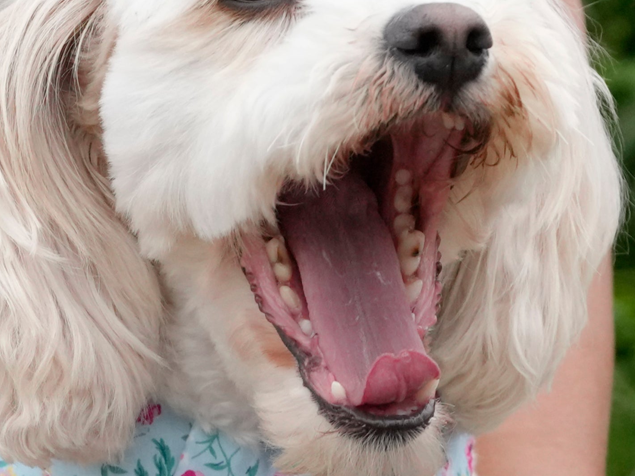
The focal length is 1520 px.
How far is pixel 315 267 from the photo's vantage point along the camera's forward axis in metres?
1.16

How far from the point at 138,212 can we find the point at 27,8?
195 millimetres

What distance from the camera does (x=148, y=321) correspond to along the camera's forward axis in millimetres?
1229

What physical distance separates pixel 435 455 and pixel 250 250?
0.70 feet

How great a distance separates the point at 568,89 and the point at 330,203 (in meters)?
0.20

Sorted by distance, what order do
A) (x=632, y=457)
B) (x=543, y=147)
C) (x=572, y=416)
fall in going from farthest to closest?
(x=632, y=457) > (x=572, y=416) > (x=543, y=147)

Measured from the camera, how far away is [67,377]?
3.83 feet

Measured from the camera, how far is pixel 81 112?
1.27 meters

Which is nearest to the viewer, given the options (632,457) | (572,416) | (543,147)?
(543,147)

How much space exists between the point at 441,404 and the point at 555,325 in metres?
0.13

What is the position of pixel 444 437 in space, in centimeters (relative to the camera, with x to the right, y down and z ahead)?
(10, 16, 124)

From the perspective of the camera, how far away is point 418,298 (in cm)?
118

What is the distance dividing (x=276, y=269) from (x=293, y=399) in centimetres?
10

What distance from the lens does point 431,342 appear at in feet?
4.37

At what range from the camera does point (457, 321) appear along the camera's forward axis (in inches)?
51.8

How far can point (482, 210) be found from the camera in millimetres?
1206

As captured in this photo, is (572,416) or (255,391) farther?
(572,416)

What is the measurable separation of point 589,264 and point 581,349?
304 mm

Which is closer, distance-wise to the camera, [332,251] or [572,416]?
[332,251]

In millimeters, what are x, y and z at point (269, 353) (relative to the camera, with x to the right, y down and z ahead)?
(-37, 88, 1157)

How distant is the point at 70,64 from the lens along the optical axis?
1267 millimetres

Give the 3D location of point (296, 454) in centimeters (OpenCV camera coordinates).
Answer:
(-2, 16, 113)

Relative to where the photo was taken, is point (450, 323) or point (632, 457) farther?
point (632, 457)
